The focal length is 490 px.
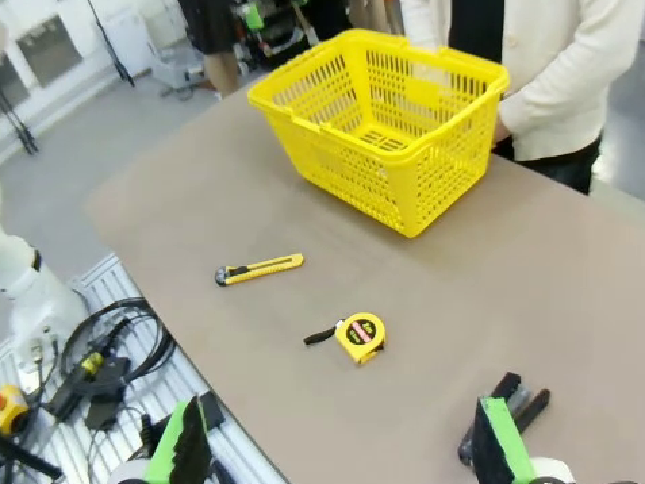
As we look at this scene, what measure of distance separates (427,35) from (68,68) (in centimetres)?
383.6

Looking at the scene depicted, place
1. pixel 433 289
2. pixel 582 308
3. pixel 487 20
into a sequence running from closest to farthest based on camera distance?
pixel 582 308
pixel 433 289
pixel 487 20

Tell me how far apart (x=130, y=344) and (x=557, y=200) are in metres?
0.82

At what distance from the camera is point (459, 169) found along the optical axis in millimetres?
679

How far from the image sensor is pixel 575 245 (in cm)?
63.4

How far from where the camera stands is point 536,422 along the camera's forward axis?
19.23 inches

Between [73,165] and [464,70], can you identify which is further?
[73,165]

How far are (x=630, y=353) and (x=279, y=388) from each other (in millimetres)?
447

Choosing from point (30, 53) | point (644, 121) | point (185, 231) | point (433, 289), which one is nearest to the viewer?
point (433, 289)

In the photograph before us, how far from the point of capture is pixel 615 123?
2144mm

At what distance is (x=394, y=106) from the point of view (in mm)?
868

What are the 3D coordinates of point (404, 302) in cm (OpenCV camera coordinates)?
(11.1, 8.1, 64.9)

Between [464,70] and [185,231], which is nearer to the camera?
[464,70]

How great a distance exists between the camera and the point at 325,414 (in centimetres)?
56.6

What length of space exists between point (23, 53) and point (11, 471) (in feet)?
12.45

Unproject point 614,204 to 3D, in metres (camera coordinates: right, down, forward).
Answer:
(1.232, -0.164, 1.815)

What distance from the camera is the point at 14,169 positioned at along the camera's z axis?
11.478 feet

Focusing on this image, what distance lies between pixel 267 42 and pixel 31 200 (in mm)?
1968

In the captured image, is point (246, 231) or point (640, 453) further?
point (246, 231)

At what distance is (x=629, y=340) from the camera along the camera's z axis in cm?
51.7

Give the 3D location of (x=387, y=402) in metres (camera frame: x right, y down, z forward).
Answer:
(0.077, 0.190, 0.556)

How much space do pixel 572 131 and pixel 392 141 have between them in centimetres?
33.5

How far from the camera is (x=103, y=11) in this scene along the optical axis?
11.617 ft
